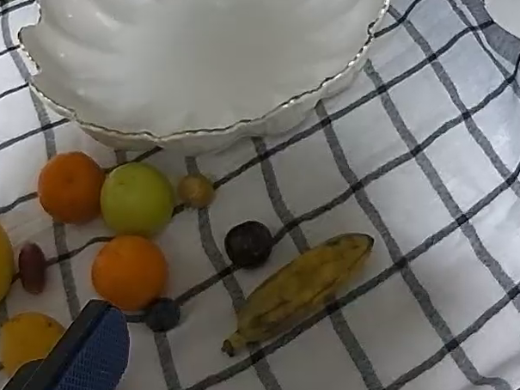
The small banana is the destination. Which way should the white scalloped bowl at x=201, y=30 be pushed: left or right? right
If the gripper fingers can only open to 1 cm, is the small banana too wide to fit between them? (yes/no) yes
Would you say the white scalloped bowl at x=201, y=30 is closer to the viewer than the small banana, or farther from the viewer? farther
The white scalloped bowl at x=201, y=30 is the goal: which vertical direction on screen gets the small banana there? up
